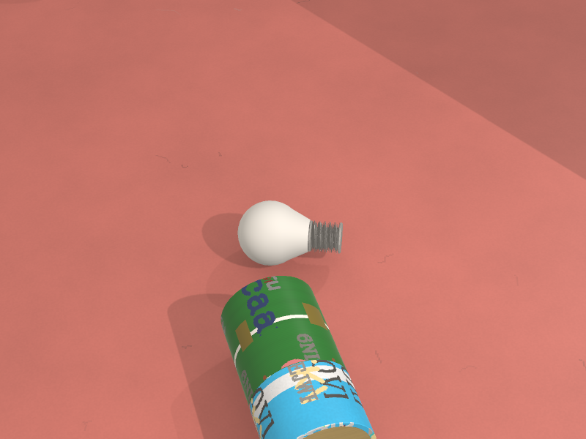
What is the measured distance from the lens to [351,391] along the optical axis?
12.00 inches

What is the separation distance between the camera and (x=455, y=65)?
1.539 ft

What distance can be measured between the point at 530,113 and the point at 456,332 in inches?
5.20

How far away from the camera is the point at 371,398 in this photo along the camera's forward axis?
33.5 cm

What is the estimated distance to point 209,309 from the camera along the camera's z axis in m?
0.364

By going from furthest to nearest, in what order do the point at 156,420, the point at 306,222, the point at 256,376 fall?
1. the point at 306,222
2. the point at 156,420
3. the point at 256,376

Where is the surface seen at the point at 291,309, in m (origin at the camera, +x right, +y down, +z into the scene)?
(-0.001, 0.029, 0.321)

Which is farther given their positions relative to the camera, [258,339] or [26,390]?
[26,390]

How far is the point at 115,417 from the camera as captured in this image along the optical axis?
1.086 ft

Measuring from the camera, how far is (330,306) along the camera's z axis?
1.194ft

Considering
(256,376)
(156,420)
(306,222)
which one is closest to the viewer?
(256,376)

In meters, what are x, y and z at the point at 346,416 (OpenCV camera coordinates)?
(0.016, 0.057, 0.293)

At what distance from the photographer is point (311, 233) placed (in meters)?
0.369

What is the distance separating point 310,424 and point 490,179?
0.533 ft

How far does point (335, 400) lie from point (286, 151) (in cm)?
15.4

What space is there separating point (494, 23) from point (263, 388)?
0.861ft

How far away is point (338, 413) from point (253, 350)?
37 millimetres

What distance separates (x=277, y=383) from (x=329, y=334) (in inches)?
1.18

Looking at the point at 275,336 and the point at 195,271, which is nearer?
the point at 275,336

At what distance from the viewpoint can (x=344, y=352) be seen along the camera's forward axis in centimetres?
34.9

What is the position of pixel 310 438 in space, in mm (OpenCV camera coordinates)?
(5, 63, 291)

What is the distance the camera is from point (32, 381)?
0.342m
